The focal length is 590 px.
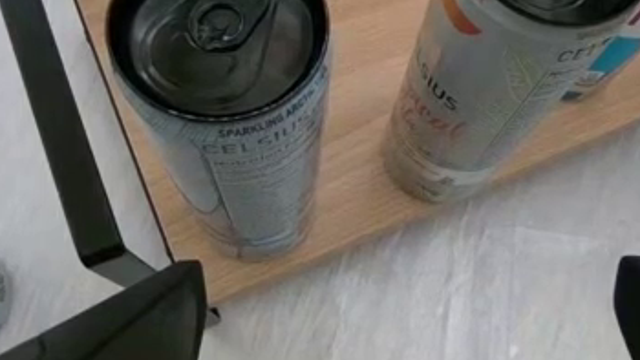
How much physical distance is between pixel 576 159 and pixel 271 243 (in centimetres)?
20.7

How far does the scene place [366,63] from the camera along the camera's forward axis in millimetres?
319

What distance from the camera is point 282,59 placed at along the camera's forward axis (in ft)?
0.484

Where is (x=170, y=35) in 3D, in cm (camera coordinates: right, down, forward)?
(-3.6, -3.5, 14.9)

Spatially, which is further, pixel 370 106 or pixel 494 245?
pixel 494 245

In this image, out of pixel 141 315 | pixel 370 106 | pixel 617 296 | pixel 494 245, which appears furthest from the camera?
pixel 494 245

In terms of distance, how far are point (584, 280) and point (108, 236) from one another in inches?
10.85

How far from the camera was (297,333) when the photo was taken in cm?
31.7

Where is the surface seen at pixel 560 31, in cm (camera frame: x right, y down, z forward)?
(6.5, -4.0, 15.7)

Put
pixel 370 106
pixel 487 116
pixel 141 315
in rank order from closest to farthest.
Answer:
pixel 141 315, pixel 487 116, pixel 370 106

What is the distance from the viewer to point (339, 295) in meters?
0.325

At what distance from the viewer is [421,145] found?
0.255 m

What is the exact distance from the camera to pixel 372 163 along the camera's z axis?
29.9cm

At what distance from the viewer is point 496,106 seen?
0.662 feet

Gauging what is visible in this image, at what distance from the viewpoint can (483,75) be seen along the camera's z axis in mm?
188

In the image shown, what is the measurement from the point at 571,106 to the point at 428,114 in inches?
5.08

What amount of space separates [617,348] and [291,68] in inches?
10.72

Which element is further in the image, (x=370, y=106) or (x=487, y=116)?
(x=370, y=106)

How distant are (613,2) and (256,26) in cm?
9.7

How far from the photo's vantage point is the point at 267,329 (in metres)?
0.318

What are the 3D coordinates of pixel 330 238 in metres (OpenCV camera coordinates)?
(0.005, 0.029, 0.288)

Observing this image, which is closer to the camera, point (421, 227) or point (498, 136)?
point (498, 136)

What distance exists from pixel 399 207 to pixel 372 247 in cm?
4.9
